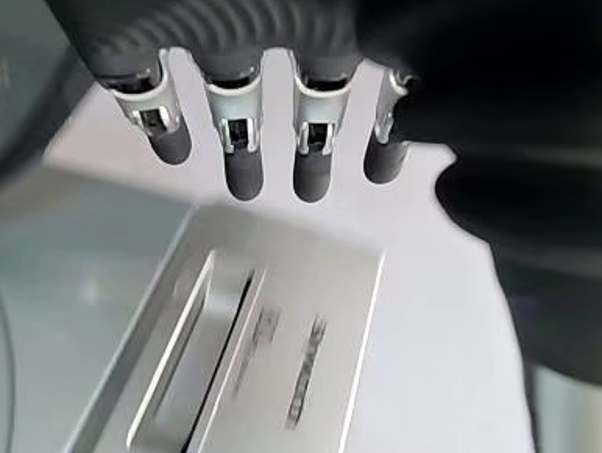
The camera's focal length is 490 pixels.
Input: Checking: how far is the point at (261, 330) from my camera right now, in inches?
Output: Around 10.8 in.
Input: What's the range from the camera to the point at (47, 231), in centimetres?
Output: That's 29.3 cm.
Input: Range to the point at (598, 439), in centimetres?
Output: That's 6.5 cm.
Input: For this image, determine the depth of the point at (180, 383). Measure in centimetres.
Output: It's 25.3 cm away.
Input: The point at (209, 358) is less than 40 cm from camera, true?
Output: Yes
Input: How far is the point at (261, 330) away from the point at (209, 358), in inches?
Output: About 1.3 in.
